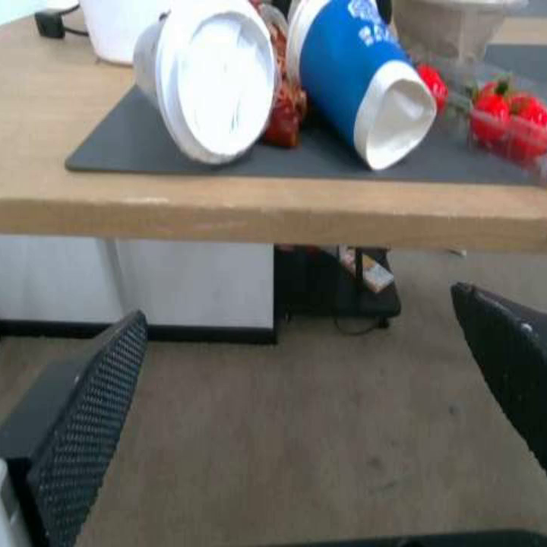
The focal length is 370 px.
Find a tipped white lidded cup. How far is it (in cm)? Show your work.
Location: (209, 76)
Edges: (158, 111), (270, 39)
Apparent span = √((270 − 158)² + (111 − 39)²) = 133 px
Real span ≈ 8.1 cm
Depth = focal length × real span ÷ apparent span = 370 × 8.1 ÷ 133 = 22.5 cm
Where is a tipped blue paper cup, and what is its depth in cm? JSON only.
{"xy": [356, 76], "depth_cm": 24.9}
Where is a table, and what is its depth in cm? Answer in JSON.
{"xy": [259, 216], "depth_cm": 23.4}
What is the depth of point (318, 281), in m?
1.260
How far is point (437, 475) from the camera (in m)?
0.904
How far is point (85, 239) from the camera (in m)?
1.010
